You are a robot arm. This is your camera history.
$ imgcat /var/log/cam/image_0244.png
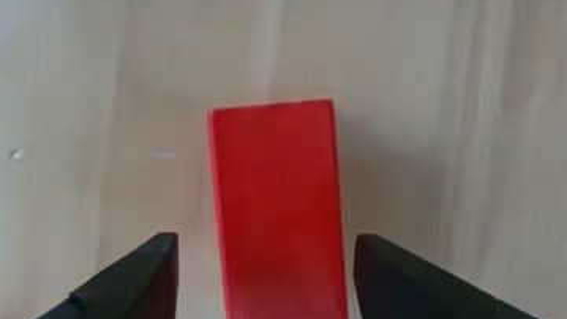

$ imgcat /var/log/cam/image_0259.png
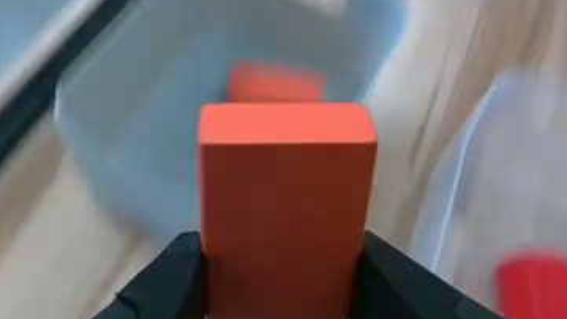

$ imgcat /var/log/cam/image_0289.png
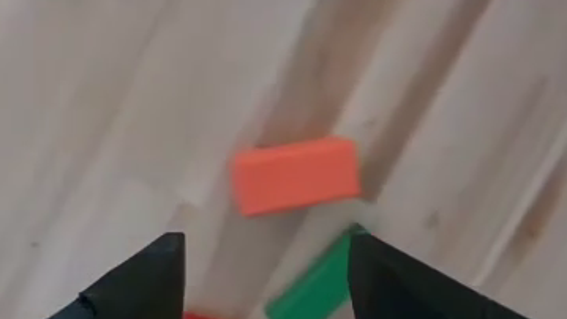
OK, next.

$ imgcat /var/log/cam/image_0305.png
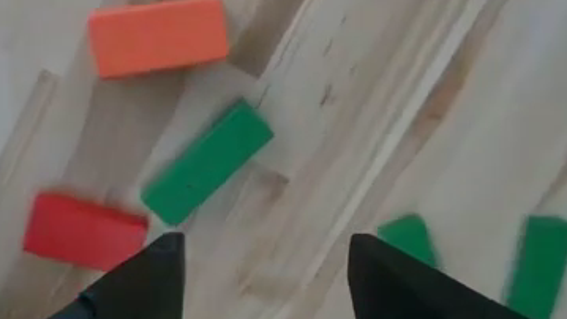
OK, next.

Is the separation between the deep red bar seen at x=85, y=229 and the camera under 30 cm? Yes.
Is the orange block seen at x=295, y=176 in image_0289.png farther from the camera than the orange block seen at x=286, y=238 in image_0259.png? Yes.
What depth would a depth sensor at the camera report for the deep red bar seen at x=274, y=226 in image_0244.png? 11.9 cm.
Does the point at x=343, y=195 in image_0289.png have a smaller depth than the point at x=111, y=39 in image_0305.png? No.
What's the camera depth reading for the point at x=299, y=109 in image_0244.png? 11.9 cm.
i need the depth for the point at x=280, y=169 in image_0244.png 11.9 cm.
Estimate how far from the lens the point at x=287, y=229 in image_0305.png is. 30.2 cm.
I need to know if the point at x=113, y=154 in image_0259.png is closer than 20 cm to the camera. No.
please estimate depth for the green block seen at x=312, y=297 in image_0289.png 29.0 cm.
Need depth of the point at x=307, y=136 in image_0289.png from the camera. 29.1 cm.
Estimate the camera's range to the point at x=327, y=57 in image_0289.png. 28.7 cm.
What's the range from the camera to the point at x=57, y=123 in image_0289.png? 25.9 cm.
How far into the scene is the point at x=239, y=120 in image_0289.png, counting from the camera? 28.1 cm.
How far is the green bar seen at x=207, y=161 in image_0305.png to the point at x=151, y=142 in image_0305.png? 3.3 cm.
